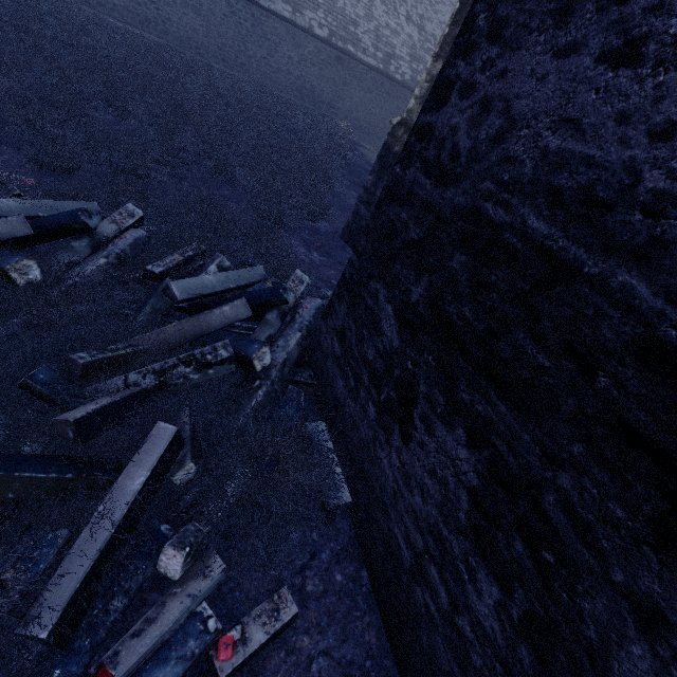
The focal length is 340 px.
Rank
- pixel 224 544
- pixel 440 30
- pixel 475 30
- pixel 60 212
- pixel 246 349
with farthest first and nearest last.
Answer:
pixel 440 30
pixel 60 212
pixel 246 349
pixel 224 544
pixel 475 30

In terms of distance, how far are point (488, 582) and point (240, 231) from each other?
474cm

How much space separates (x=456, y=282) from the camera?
1934 mm

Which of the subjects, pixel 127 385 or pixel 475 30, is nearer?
pixel 475 30

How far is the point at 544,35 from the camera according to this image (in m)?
1.60

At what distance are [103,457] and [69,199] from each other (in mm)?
3136

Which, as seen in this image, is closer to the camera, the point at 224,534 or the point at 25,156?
the point at 224,534

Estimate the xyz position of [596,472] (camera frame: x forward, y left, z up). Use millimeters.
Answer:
(1266, -963, -500)

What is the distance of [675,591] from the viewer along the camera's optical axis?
1061 millimetres

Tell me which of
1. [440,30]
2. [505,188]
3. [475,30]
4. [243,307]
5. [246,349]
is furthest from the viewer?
[440,30]

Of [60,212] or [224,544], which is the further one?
[60,212]

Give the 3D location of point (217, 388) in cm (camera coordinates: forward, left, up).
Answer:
(281, 100, -42)

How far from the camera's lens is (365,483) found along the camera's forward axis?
2.61m

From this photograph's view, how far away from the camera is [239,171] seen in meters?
6.44

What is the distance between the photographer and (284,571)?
7.64 ft

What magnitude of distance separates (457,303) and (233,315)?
203 cm

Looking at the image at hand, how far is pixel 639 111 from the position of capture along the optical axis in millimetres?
1234

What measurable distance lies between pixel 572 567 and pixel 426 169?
7.38ft

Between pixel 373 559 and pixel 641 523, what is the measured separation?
1.82 metres

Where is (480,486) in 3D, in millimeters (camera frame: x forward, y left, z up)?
(1703, -716, -742)

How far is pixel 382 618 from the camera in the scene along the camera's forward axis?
2.34 meters

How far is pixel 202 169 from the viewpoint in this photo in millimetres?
6234

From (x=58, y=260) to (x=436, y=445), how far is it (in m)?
3.53
